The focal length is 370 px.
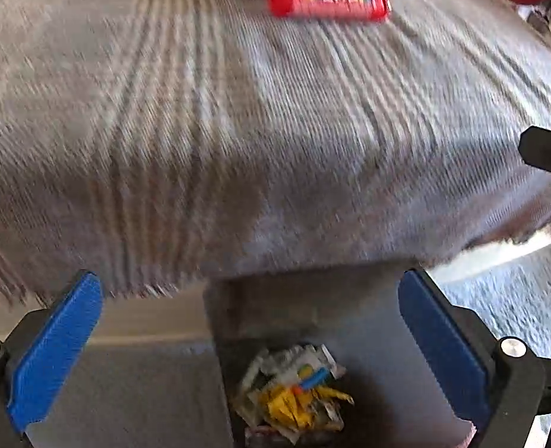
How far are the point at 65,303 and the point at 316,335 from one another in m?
0.41

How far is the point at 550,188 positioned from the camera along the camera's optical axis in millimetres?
285

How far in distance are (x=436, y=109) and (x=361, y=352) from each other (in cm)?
34.5

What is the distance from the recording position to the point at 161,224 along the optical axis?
0.576 feet

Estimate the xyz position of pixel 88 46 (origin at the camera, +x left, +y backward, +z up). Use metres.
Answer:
(0.108, -0.173, 0.100)

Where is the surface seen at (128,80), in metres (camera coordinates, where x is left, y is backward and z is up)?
(0.073, -0.161, 0.070)

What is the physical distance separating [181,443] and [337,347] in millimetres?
233

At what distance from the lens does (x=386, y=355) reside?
17.42 inches

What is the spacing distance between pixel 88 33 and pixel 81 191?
11.4cm

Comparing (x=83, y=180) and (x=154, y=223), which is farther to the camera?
(x=154, y=223)

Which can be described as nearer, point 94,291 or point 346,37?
point 94,291

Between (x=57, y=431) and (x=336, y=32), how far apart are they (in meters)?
0.54

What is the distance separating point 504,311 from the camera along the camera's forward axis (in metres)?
0.58

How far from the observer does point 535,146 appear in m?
0.14

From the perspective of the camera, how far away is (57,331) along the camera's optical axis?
0.263 ft

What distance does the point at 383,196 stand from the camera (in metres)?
0.20

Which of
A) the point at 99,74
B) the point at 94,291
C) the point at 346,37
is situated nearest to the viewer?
the point at 94,291

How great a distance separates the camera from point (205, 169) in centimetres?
15.1

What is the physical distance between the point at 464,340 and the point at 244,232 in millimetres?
139

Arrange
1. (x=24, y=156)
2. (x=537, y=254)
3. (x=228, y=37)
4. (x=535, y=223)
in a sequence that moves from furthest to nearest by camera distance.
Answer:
(x=537, y=254)
(x=535, y=223)
(x=228, y=37)
(x=24, y=156)

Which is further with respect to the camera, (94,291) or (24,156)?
(24,156)

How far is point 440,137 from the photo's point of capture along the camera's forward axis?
0.18m

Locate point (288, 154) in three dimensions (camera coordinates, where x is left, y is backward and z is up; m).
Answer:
(-0.006, -0.159, 0.030)
